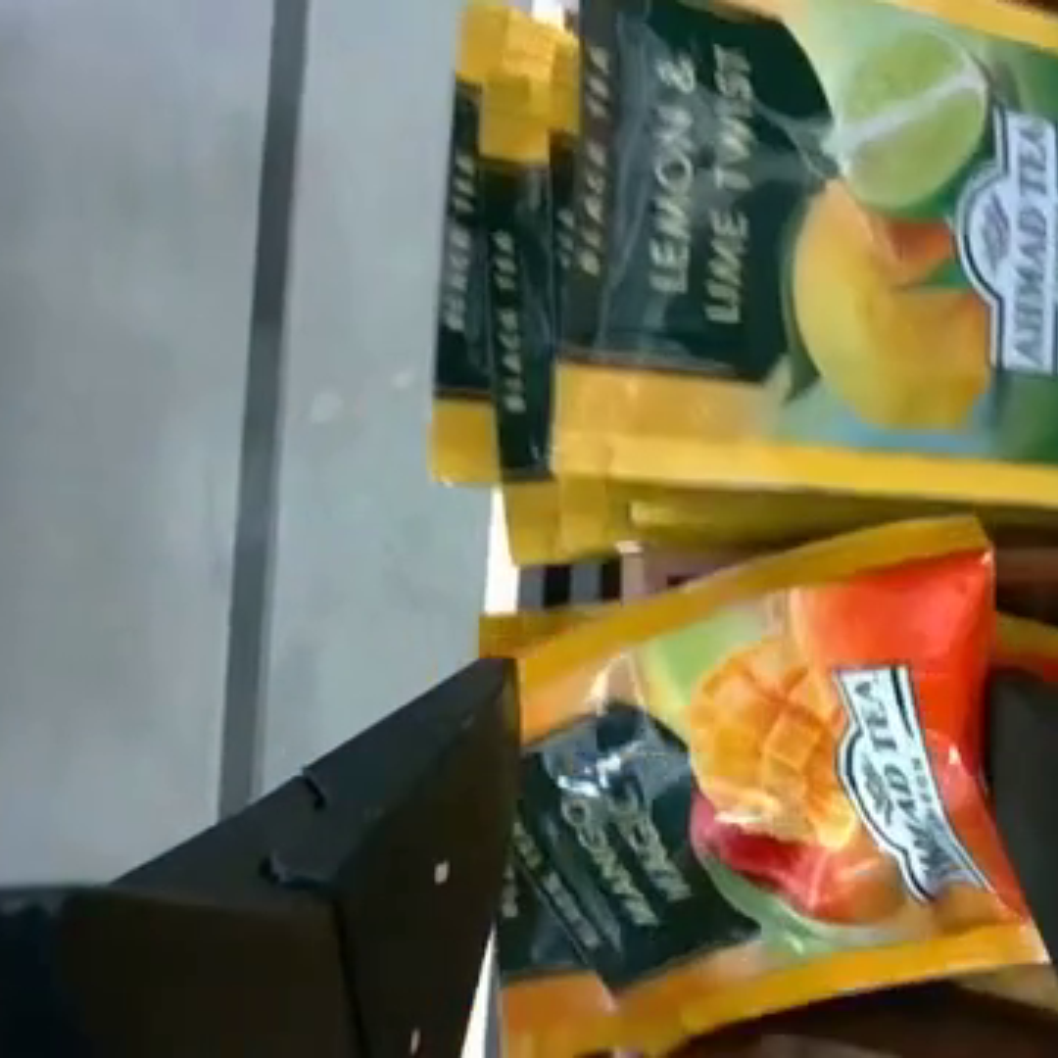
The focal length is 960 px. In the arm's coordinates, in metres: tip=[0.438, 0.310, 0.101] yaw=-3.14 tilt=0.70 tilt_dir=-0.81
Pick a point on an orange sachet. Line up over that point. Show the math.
Orange sachet: at (815, 794)
Spot straight below the gripper: (781, 703)
Offset right in the picture: about 0.003 m
Offset up in the picture: about -0.010 m
Picture right, in the arm's axes = (cos(yaw), sin(yaw)) = (cos(-3.14), sin(-3.14)) = (-1.000, -0.002)
Picture up, in the arm's axes = (-sin(yaw), cos(yaw)) = (0.002, -1.000)
Move = offset right * picture right + offset up * picture up = 0.003 * (-1.000, -0.002) + (-0.010) * (0.002, -1.000) = (-0.003, 0.010) m
New position = tip + move = (0.438, 0.310) + (-0.003, 0.010) = (0.435, 0.320) m
Length of the move = sqrt((-0.003)^2 + 0.010^2) = 0.010 m
Already lined up (within 0.02 m)? 0.010 < 0.02, so yes
